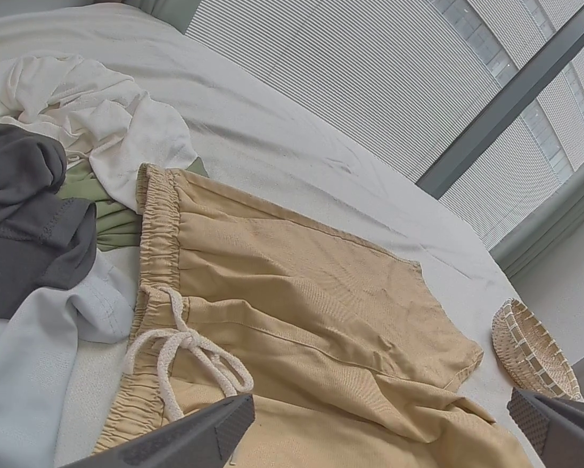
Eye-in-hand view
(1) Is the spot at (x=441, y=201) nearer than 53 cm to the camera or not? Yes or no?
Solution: no
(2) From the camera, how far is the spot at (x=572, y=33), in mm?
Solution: roughly 726 mm
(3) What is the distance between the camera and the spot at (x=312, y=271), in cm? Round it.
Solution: roughly 34 cm
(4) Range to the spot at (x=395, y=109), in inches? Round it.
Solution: roughly 45 in
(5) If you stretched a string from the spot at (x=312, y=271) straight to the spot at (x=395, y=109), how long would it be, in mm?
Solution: roughly 1114 mm
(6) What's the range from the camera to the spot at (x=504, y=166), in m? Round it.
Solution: roughly 1.17 m
